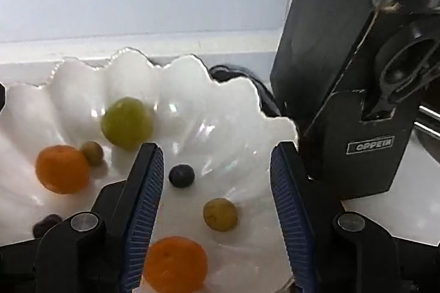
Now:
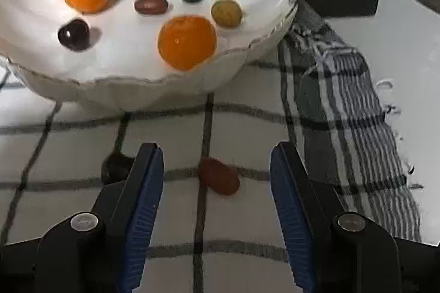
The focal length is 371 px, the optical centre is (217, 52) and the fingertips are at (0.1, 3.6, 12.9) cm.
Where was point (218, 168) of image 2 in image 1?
out of view
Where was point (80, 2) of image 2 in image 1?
[55, 183]
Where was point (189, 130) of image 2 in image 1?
out of view
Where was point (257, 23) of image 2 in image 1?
[255, 236]
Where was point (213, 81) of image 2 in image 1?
out of view
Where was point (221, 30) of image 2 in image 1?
[213, 237]
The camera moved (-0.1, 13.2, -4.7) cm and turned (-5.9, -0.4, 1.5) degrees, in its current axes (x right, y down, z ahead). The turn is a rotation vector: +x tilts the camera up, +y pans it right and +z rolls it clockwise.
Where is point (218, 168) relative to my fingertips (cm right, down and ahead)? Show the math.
Match in image 1: out of view, so can't triangulate
Depth ≈ 21.7 cm
Right of the camera ≈ 0.1 cm
Down from the camera ≈ 7.0 cm
From the fingertips = (right, down, depth) - fingertips = (0.1, 7.0, 21.7) - (0.1, 3.6, 12.9) = (0.0, 3.4, 8.8) cm
Between the fingers? no
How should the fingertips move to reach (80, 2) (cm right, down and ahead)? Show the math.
Match in image 1: (55, 183)
Lens distortion: too large to triangulate
Depth ≈ 33.1 cm
Right of the camera ≈ -12.9 cm
Down from the camera ≈ -4.7 cm
From the fingertips = (right, down, depth) - fingertips = (-12.9, -4.7, 33.1) - (0.1, 3.6, 12.9) = (-13.0, -8.3, 20.2) cm
Between the fingers? no
